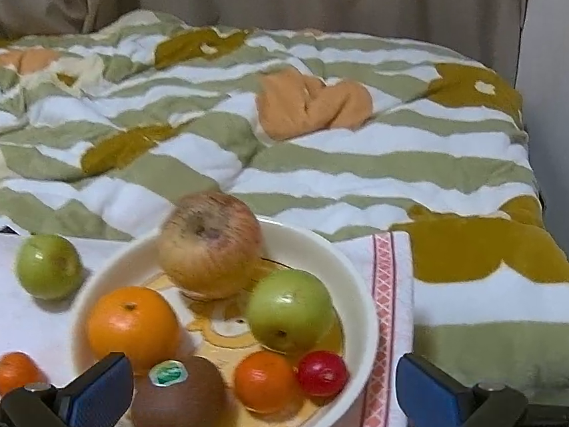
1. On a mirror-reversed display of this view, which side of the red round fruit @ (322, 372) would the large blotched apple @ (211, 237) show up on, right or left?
right
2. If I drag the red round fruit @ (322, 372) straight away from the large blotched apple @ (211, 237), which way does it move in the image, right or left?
right
